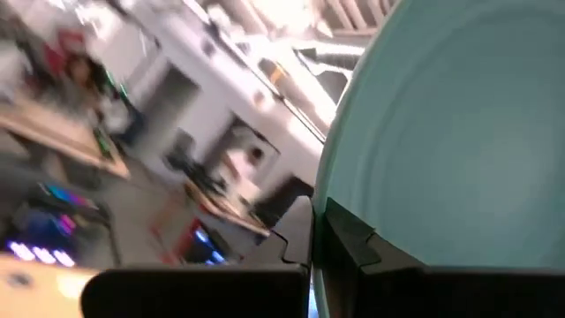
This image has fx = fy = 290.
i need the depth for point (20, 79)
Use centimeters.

230.2 cm

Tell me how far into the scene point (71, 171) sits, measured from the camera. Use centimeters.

235.0 cm

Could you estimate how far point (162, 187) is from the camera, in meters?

3.376 m

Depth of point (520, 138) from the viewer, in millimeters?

157 mm

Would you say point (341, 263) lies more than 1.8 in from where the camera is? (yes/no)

yes

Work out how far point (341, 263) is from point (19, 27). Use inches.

141.0 in

